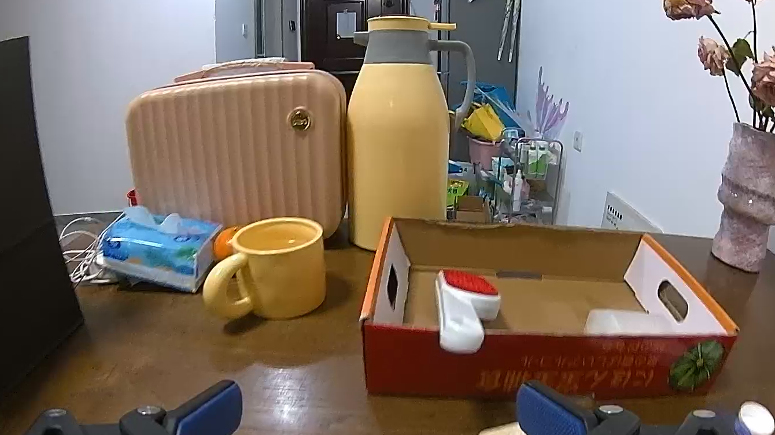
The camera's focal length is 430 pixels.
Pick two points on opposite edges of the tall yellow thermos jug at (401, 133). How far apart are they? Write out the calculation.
Physical size ~ 13.2 cm
Edge pixels: (347, 129), (449, 138)
Apparent size = sqrt((449 - 347)**2 + (138 - 129)**2) = 102 px
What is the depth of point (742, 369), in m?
0.333
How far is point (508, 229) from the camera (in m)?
0.490
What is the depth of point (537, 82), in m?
2.305
